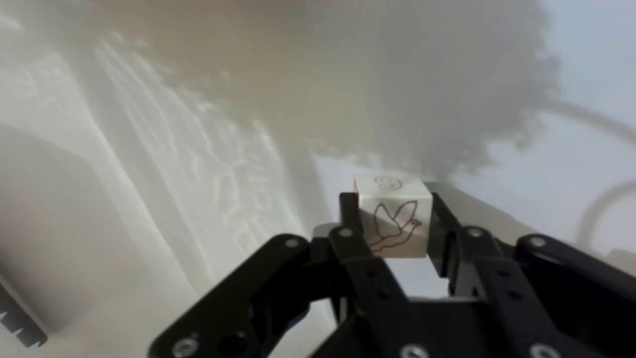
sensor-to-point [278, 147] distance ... 183 mm
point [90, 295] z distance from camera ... 218 mm
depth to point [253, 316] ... 93 mm
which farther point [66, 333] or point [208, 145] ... Point [66, 333]
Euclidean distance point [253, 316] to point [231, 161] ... 106 mm
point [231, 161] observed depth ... 185 mm
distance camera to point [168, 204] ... 194 mm
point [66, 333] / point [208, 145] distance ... 163 mm
